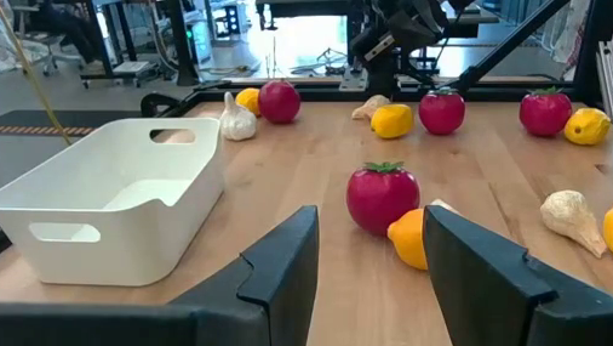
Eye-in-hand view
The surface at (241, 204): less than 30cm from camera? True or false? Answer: false
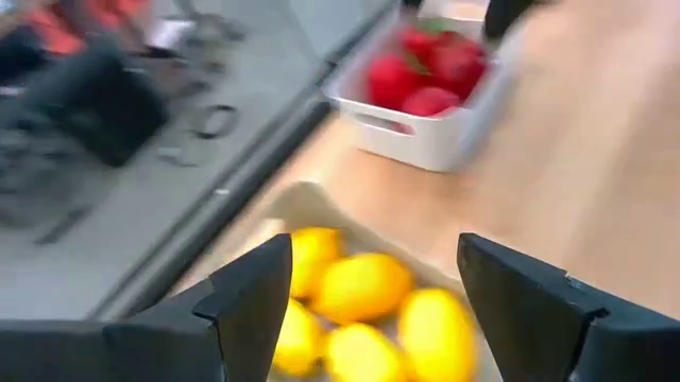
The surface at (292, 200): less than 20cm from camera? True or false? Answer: false
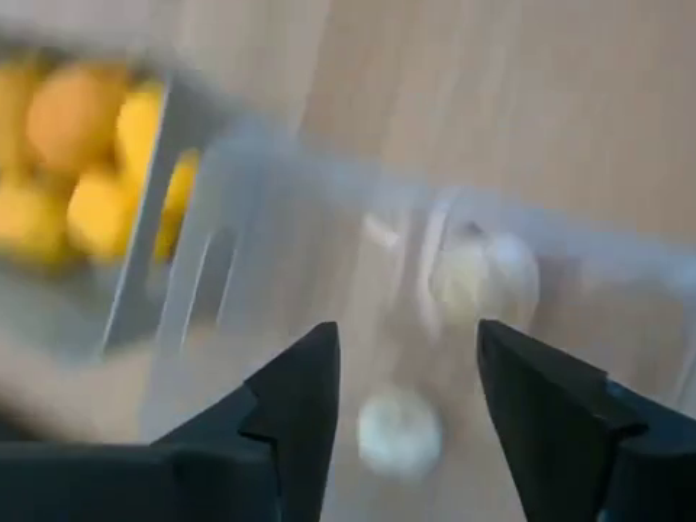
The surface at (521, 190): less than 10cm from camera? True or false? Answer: false
